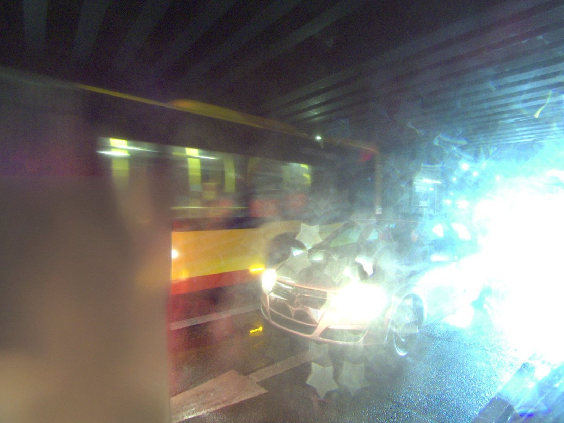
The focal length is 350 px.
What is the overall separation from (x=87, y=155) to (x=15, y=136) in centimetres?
69

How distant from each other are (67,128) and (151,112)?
1004 millimetres

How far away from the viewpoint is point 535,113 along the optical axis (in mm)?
14384

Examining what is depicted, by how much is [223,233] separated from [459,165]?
226 ft

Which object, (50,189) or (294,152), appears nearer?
(50,189)

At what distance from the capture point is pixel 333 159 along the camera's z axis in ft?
23.7

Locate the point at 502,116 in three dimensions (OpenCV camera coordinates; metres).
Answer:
(9.47, -3.94, 15.39)

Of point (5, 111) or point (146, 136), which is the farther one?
point (146, 136)

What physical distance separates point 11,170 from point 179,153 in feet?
8.16

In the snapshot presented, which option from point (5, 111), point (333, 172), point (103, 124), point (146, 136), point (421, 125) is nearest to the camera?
point (5, 111)

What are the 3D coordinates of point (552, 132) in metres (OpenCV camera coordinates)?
(13.65, -3.83, 18.19)

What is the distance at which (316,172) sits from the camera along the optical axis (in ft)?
22.5

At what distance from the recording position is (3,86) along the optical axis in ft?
11.3

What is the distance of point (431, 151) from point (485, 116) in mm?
9650

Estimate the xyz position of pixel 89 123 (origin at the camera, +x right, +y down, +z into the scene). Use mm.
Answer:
(-2261, -986, 4008)

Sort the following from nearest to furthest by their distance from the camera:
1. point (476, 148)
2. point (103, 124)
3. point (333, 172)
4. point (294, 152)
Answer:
point (103, 124) → point (294, 152) → point (333, 172) → point (476, 148)

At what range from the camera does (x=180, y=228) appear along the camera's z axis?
4.74m

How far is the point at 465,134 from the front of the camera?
738 inches

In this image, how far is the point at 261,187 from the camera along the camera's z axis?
5695 millimetres

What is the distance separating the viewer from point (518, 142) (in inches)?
807

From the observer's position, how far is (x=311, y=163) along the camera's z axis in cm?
674

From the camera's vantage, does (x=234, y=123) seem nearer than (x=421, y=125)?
Yes

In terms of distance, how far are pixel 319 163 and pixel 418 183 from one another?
64.9 feet
